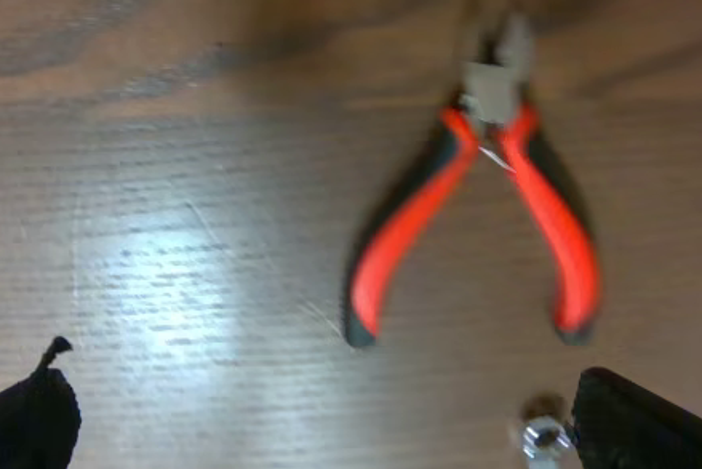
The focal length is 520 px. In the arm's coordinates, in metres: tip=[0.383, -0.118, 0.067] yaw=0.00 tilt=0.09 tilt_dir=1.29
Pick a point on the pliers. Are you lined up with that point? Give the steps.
Pliers: pixel (490, 112)
Where the gripper would land: (315, 246)
Gap right in the picture ≈ 0.048 m
Gap up in the picture ≈ 0.045 m
Picture right, in the arm's axes = (cos(yaw), sin(yaw)) = (cos(0.00), sin(0.00)) = (1.000, 0.000)
Picture up, in the arm's axes = (-sin(yaw), cos(yaw)) = (0.000, 1.000)
Move = gap right × picture right + gap up × picture up = 0.048 × (1.000, 0.000) + 0.045 × (0.000, 1.000) = (0.048, 0.045) m
Target = tip + move = (0.383, -0.118) + (0.048, 0.045) = (0.431, -0.073) m
Length of the move = √(0.048² + 0.045²) = 0.066 m
Lined up (within 0.02 m)? 0.066 ≥ 0.02, so no
